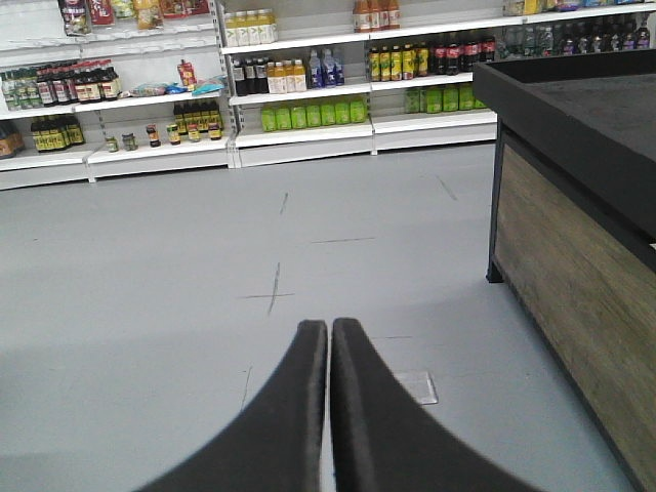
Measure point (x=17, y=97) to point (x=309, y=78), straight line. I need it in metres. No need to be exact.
approximately 1.83 metres
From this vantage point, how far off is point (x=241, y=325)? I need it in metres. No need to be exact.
approximately 1.72 metres
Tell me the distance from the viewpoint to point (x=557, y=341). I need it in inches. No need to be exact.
approximately 50 inches
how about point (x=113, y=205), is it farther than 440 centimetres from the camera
no
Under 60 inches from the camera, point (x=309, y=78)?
no
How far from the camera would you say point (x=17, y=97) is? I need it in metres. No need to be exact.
approximately 3.20 metres
